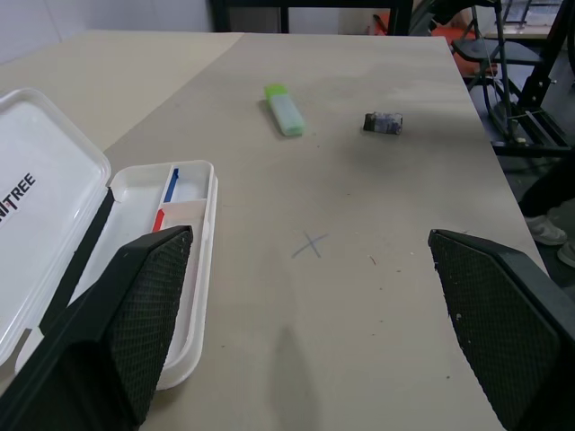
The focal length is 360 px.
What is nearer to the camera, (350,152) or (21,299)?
(21,299)

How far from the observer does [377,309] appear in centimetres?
20.5

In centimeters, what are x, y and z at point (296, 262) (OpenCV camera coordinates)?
(0.7, 3.1, 23.7)

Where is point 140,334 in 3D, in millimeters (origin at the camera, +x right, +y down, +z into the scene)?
(-29, 23, 69)

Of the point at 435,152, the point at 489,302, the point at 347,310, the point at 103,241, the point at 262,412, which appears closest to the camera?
the point at 489,302

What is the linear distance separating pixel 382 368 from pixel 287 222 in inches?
4.91

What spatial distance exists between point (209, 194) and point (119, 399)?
0.646ft

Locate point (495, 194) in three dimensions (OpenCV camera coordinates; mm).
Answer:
(172, -18, 286)

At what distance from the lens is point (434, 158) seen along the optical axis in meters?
0.332

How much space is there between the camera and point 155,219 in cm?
26.3

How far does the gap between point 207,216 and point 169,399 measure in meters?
0.106

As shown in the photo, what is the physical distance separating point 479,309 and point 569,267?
1.373m

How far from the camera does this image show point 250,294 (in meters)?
0.218

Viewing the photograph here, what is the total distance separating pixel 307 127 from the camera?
0.392 m

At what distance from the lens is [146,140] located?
38.9cm

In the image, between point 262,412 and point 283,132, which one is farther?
point 283,132

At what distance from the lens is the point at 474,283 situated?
0.263ft

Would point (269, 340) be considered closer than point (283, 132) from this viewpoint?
Yes

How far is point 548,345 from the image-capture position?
0.058 meters

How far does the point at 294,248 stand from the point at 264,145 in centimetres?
15.2

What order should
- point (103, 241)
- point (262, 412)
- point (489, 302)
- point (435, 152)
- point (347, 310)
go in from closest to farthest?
1. point (489, 302)
2. point (262, 412)
3. point (347, 310)
4. point (103, 241)
5. point (435, 152)

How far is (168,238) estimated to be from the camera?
0.296ft
